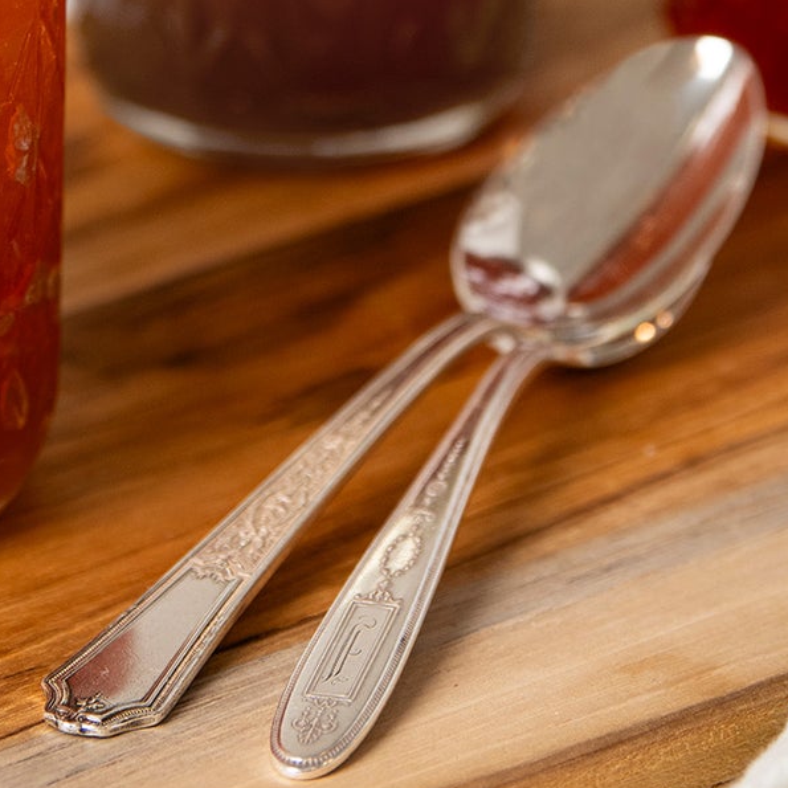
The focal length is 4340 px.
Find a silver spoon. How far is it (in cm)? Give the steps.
Pixel: (544, 334)
Edges: (281, 764), (723, 41)
Size in the image = sqrt((723 - 281)**2 + (764 - 41)**2) = 847 px
True size ~ 11.0 cm
Distance = focal length * true size / size in the image = 4340 * 11.0 / 847 = 56.4 cm
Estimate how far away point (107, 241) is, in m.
0.587
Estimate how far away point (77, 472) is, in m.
0.537
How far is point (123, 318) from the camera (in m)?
0.570
